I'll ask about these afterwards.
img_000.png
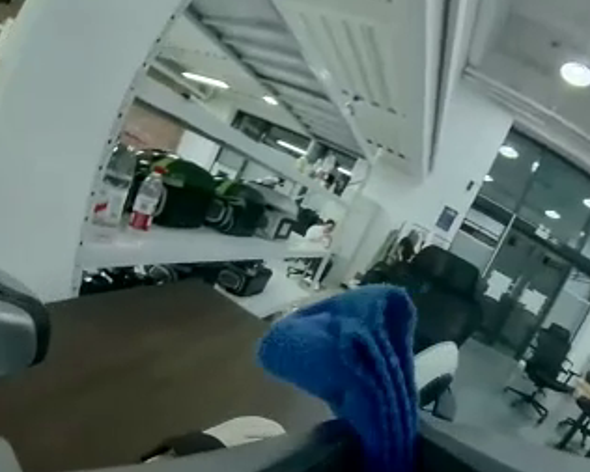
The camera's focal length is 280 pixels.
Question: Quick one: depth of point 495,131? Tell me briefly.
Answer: 4.5 meters or so.

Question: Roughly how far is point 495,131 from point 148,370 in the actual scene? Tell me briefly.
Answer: Close to 6.2 meters.

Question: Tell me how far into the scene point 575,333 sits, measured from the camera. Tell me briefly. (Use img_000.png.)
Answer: About 3.5 meters.

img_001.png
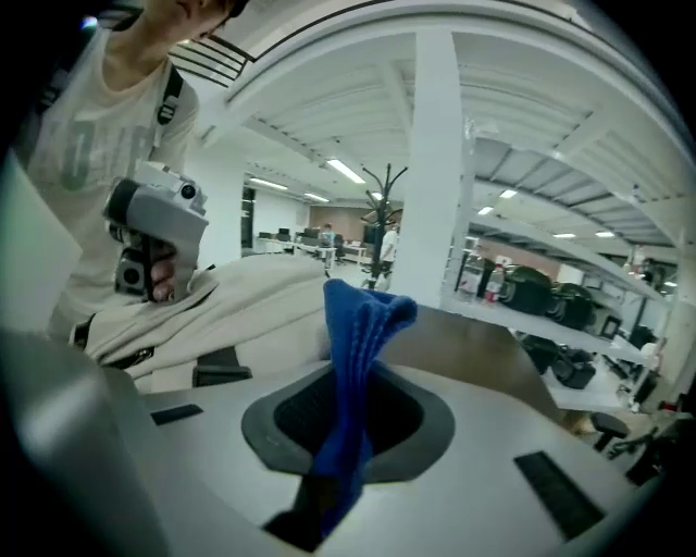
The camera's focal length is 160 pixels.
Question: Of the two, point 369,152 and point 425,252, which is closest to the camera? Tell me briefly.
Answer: Point 425,252 is closer.

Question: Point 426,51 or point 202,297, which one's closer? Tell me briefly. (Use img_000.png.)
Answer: Point 202,297, it seems.

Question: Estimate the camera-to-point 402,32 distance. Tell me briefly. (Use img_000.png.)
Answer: Close to 1.7 meters.

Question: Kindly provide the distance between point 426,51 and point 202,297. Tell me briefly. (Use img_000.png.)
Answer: Estimated: 2.1 meters.

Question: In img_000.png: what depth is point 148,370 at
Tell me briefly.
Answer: 0.4 meters, roughly.

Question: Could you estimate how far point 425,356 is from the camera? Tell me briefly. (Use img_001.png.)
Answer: About 0.3 meters from the camera.

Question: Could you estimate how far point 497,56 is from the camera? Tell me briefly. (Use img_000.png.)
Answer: Maybe 4.3 meters.

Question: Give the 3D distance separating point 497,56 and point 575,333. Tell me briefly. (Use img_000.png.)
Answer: Roughly 6.0 meters.

